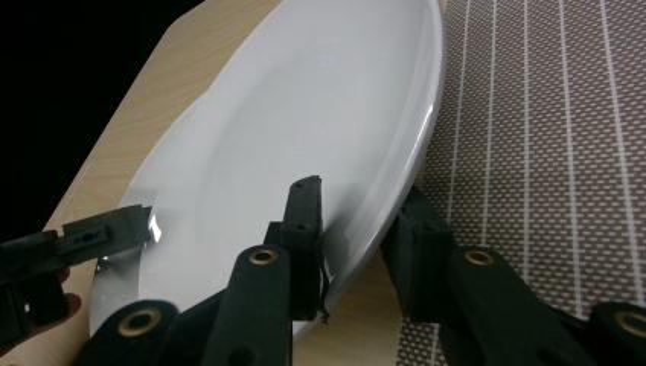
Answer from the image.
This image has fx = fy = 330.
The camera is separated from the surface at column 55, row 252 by 7 inches.
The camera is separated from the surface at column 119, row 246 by 7 inches.
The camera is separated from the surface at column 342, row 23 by 7 inches.
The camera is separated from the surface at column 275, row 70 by 9 inches.
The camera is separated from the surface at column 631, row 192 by 4 inches.
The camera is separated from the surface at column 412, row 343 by 4 inches.
